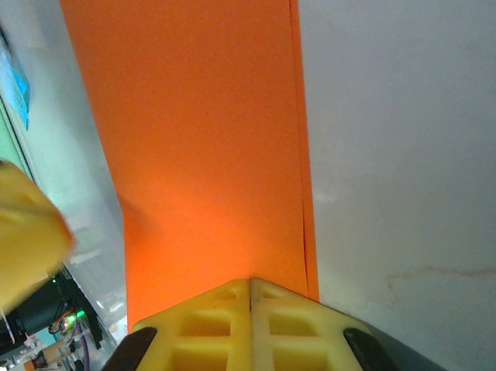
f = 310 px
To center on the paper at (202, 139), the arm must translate left.
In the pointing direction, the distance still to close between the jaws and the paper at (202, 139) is 14 mm.
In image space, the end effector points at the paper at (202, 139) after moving up.
